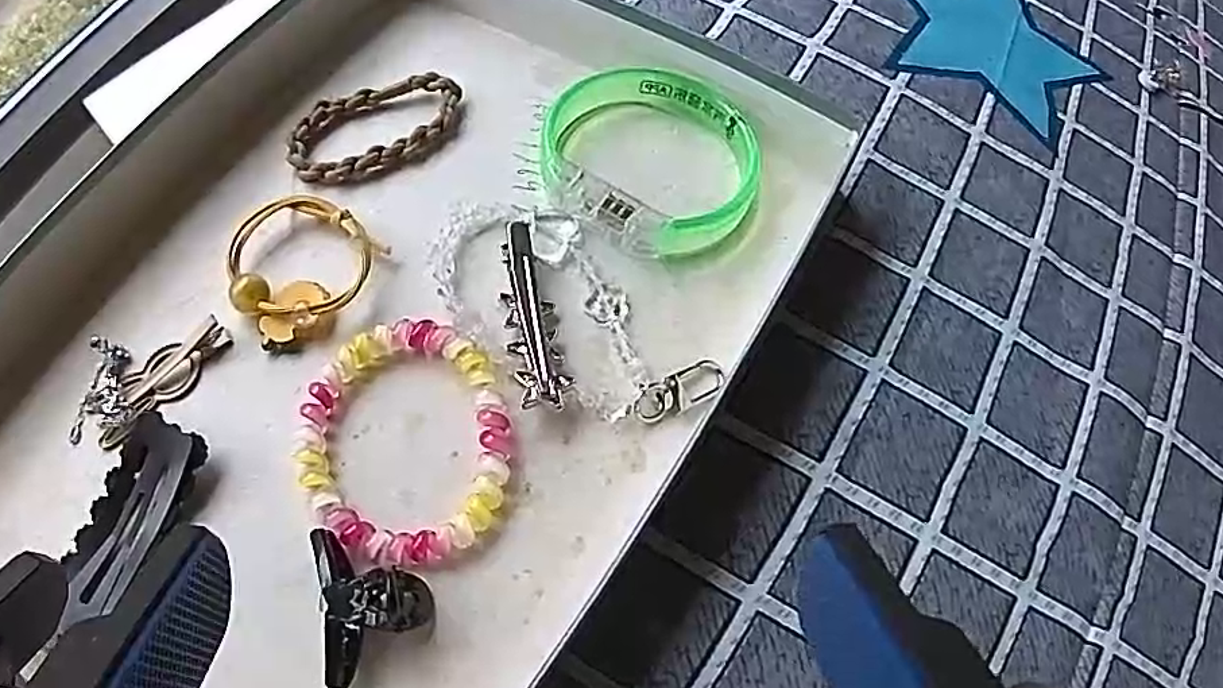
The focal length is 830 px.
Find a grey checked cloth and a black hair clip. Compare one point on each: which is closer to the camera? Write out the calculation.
Grey checked cloth: at (1098, 379), depth ≈ 24.2 cm
Black hair clip: at (386, 599), depth ≈ 20.3 cm
Compare the depths: 20.3 < 24.2
Closer: black hair clip
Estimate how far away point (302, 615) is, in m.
0.214
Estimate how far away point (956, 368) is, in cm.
24.9
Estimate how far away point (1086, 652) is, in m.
0.198
